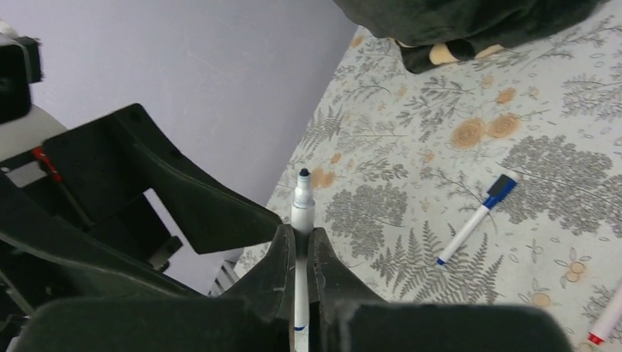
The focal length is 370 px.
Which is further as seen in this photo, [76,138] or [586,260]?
[586,260]

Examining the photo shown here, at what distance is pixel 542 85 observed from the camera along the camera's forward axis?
14.91 inches

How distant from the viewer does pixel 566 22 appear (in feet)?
1.246

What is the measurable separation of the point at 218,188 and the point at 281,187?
51.3 centimetres

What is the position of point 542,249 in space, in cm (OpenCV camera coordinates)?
(19.4, 6.2, 30.8)

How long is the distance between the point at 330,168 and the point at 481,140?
260 millimetres

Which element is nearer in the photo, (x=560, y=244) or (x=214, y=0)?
(x=560, y=244)

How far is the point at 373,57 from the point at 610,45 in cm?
37.2

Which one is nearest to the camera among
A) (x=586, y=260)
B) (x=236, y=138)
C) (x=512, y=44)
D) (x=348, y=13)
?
(x=586, y=260)

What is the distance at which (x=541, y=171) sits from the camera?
0.339m

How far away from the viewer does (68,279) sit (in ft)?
0.540

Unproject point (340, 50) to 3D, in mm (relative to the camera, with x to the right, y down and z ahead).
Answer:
(63, -270, 808)

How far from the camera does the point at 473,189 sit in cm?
38.6

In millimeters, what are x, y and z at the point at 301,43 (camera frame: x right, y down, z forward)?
(-21, -270, 765)

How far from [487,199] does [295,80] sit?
0.511m

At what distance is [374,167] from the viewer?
1.727 feet

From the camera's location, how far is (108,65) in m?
0.614

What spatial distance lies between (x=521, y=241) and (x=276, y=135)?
536 millimetres

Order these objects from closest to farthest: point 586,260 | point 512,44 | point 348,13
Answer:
point 586,260 → point 512,44 → point 348,13

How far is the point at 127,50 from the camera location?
62.2 centimetres

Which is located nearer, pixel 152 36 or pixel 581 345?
pixel 581 345

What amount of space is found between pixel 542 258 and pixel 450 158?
0.155 meters

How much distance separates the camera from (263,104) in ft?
2.456
